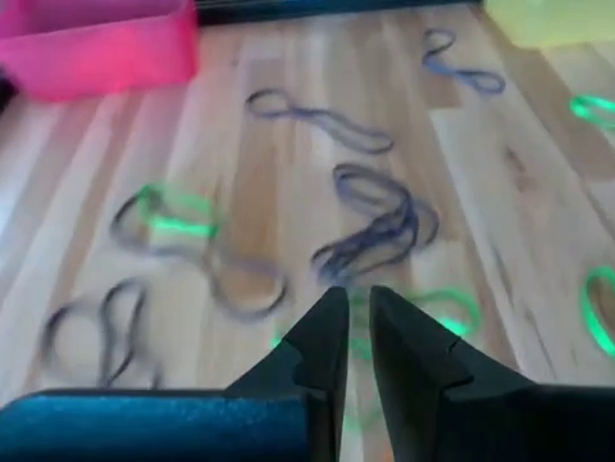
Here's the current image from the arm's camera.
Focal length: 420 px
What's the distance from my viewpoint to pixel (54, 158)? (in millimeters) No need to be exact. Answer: 364 millimeters
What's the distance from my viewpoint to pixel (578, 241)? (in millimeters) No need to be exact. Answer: 262 millimeters
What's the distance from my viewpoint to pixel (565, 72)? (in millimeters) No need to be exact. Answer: 379 millimeters
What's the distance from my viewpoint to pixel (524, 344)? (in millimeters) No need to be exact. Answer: 223 millimeters
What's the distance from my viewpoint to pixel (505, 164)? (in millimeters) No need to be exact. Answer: 311 millimeters
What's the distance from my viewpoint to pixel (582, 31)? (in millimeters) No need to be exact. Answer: 395 millimeters
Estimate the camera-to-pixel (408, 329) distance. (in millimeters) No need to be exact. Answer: 77 millimeters
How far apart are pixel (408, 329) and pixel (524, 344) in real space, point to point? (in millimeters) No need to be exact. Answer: 183 millimeters
